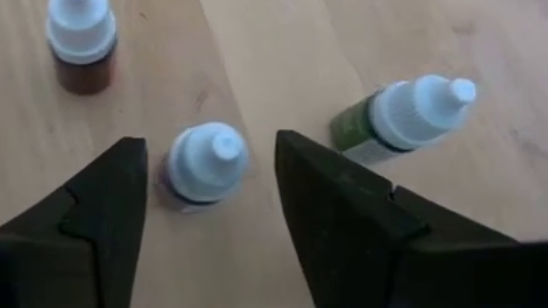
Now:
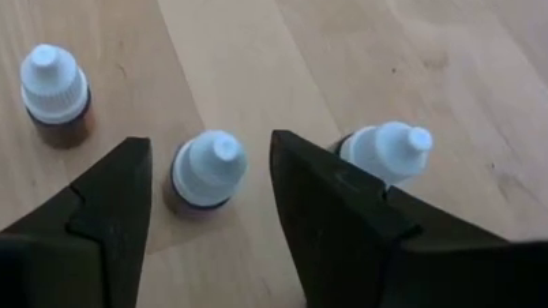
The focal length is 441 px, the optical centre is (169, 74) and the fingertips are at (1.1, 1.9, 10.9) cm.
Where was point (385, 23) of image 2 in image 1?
out of view
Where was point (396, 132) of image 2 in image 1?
[434, 86]
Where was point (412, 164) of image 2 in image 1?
[451, 118]
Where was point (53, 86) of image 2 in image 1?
[83, 21]
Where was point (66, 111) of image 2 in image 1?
[92, 50]
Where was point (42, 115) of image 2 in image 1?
[68, 53]
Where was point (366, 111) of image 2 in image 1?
[391, 70]
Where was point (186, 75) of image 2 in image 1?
[210, 27]
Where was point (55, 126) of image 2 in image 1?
[79, 67]
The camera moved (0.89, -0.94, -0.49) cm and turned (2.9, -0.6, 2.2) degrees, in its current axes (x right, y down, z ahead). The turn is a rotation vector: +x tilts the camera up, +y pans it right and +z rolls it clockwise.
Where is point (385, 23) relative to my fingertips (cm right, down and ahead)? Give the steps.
Same point in image 1: out of view, so can't triangulate
Estimated depth ≈ 17.6 cm
Right of the camera = (x - centre x) · depth / focal length = (385 - 169) · 17.6 / 441 = 8.6 cm
Down from the camera = (y - centre y) · depth / focal length = (23 - 74) · 17.6 / 441 = -2.0 cm
From the fingertips = (right, down, depth) - fingertips = (8.6, -2.0, 17.6) - (1.1, 1.9, 10.9) = (7.5, -3.9, 6.7) cm
If I closed now, would that point be between the fingertips? no
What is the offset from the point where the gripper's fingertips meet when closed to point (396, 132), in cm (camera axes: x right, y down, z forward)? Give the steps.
Same point in image 1: (434, 86)
Lens distortion: small
Corrected for the turn = (434, 86) rotated by (-2.9, 0.6, -2.2) degrees = (442, 98)
Disparity in x = 442 - 396 = 46 px
Pixels from centre = 442 - 169 = 273 px
Depth = (focal length · move right - pixels from centre · move ahead) / disparity = (441 · 0.89 - 273 · (-0.49)) / 46 = (392.49 - (-133.77)) / 46 = 526.26 / 46 = 11.4 cm
Right of the camera = (x - centre x) · depth / focal length = (396 - 169) · 11.4 / 441 = 5.9 cm
Down from the camera = (y - centre y) · depth / focal length = (132 - 74) · 11.4 / 441 = 1.5 cm
From the fingertips = (right, down, depth) - fingertips = (5.9, 1.5, 11.4) - (1.1, 1.9, 10.9) = (4.8, -0.4, 0.5) cm
If I closed now, would that point be between the fingertips? maybe
